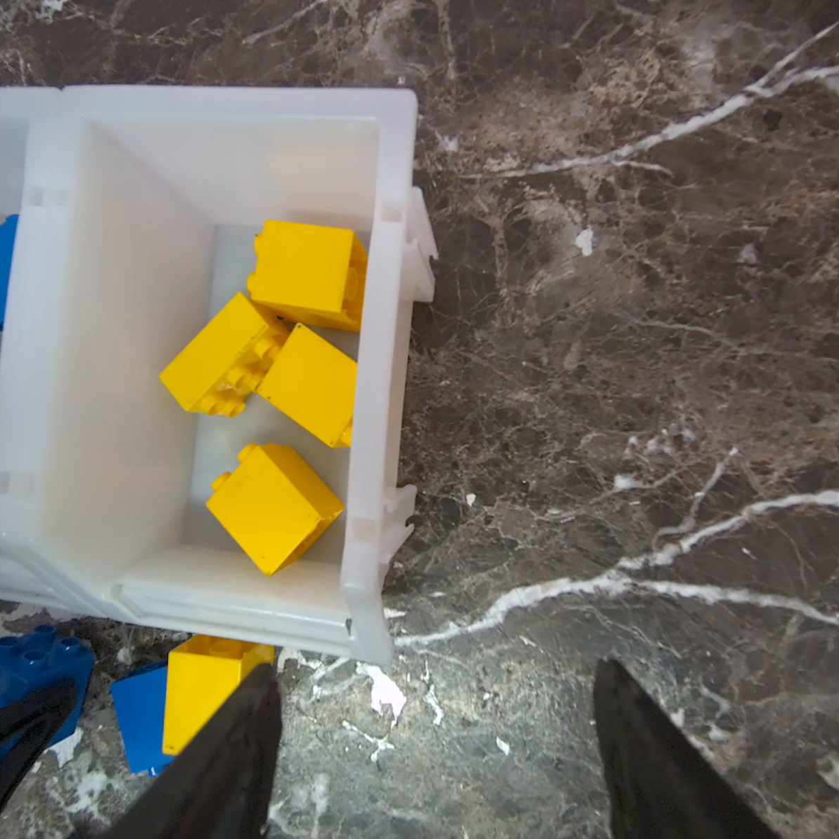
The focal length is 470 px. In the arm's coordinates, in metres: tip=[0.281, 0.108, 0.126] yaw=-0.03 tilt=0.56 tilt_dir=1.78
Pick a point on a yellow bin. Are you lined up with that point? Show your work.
Yellow bin: at (387, 364)
Going straight down, the gripper lands at: (467, 560)
Error right in the picture ≈ -0.018 m
Error up in the picture ≈ 0.068 m
Picture right, in the arm's axes = (cos(yaw), sin(yaw)) = (cos(-0.03), sin(-0.03)) = (1.000, -0.030)
Picture up, in the arm's axes = (-sin(yaw), cos(yaw)) = (0.030, 1.000)
Move = error right * picture right + error up * picture up = -0.018 * (1.000, -0.030) + 0.068 * (0.030, 1.000) = (-0.016, 0.069) m
Goal = tip + move = (0.281, 0.108) + (-0.016, 0.069) = (0.265, 0.177) m
Length of the move = sqrt((-0.016)^2 + 0.069^2) = 0.071 m
Lined up (within 0.02 m)? 0.071 >= 0.02, so no
